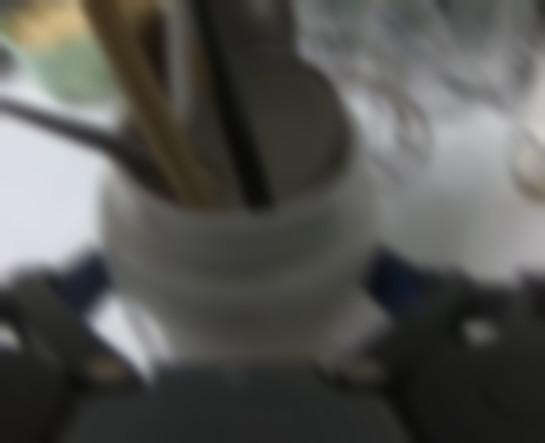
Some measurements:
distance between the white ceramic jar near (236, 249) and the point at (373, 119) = 267 millimetres.
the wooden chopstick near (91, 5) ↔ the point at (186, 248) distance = 50 millimetres.
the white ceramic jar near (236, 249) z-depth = 84 millimetres.
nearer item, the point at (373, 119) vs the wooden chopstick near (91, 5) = The wooden chopstick near (91, 5).
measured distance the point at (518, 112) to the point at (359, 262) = 340 millimetres.
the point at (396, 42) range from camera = 278 millimetres.
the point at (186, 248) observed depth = 85 millimetres.
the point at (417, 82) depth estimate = 304 millimetres.
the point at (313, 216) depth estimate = 87 millimetres.
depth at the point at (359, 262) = 100 millimetres.
